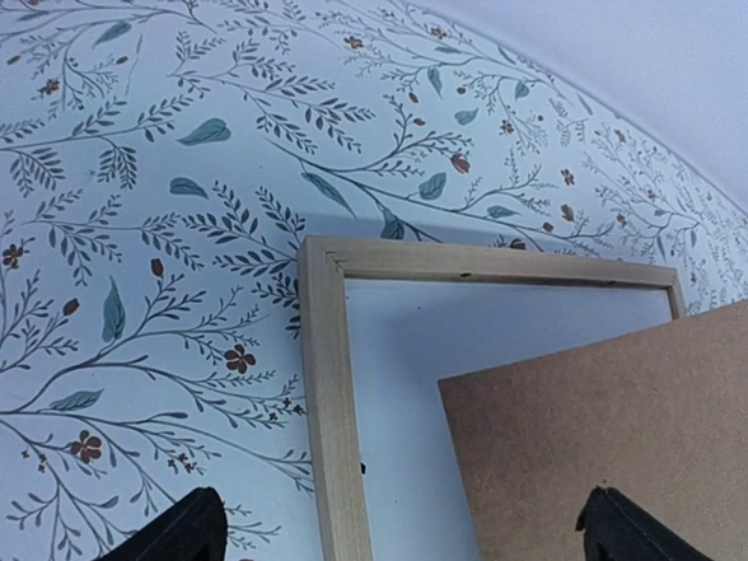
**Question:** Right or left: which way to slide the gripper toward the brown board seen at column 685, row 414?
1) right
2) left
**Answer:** 1

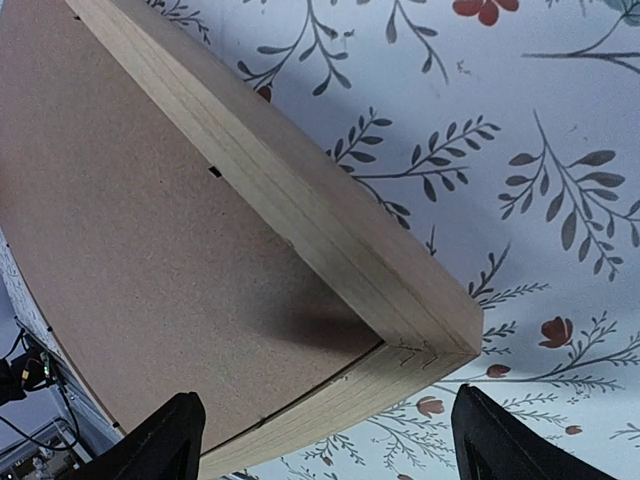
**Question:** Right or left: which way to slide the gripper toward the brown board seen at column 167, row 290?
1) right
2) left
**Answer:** 2

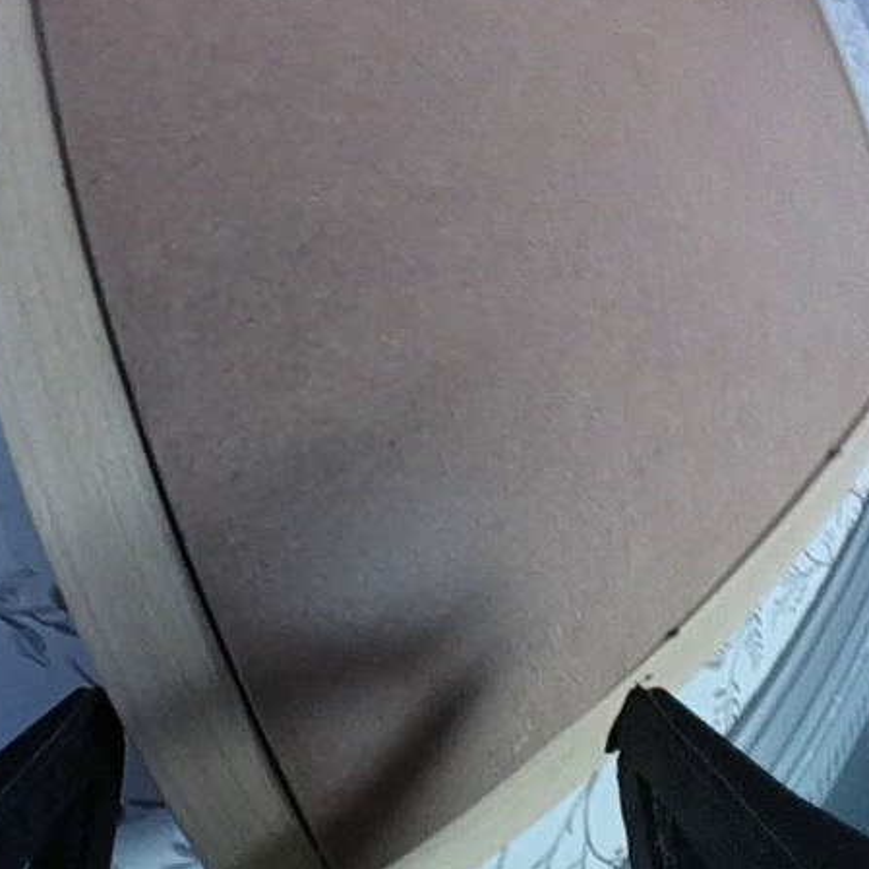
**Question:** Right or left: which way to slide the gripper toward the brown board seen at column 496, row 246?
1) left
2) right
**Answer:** 2

